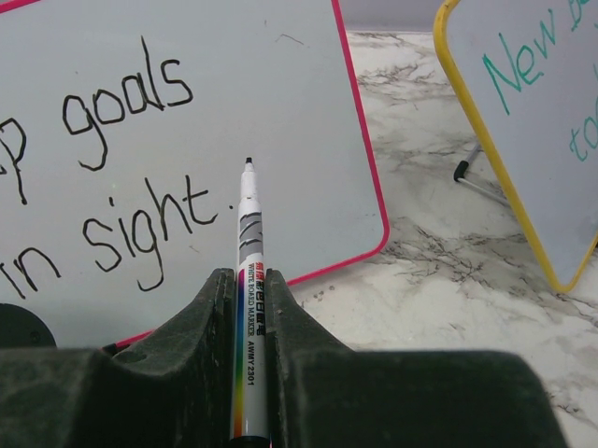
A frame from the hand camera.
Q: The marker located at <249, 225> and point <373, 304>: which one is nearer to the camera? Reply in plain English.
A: the marker located at <249, 225>
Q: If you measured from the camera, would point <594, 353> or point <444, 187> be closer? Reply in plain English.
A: Point <594, 353> sits closer.
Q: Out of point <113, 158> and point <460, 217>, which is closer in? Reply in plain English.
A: Point <113, 158>.
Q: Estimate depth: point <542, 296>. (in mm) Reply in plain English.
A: Around 404 mm.
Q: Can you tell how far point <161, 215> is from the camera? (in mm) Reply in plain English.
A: Maybe 351 mm.
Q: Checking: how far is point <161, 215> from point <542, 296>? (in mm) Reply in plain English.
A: The distance is about 365 mm.
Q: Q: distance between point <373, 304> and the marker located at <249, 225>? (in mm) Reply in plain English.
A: Approximately 282 mm.
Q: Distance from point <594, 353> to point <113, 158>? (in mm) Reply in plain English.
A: Roughly 448 mm.
